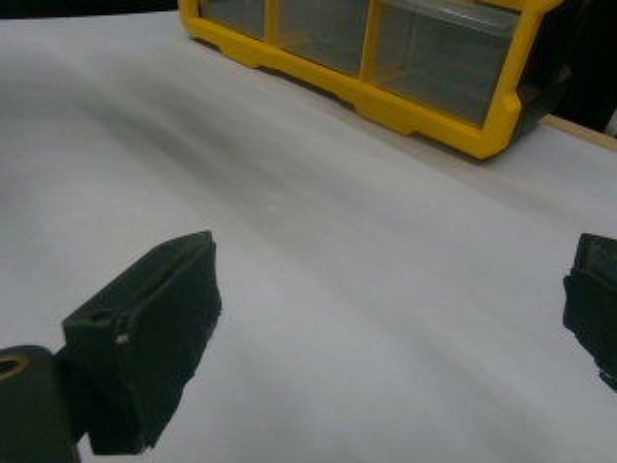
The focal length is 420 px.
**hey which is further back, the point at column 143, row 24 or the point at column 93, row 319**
the point at column 143, row 24

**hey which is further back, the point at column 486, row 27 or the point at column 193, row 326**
the point at column 486, row 27

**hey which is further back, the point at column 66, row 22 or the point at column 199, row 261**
the point at column 66, row 22

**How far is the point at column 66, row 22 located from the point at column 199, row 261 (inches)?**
21.8in

